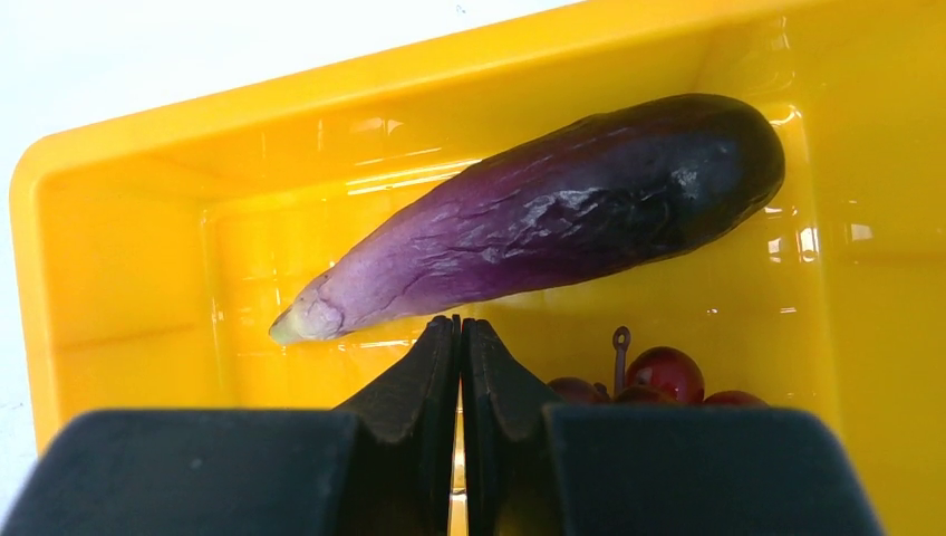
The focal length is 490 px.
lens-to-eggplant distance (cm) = 11.7
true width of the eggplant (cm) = 3.9
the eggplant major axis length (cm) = 13.6
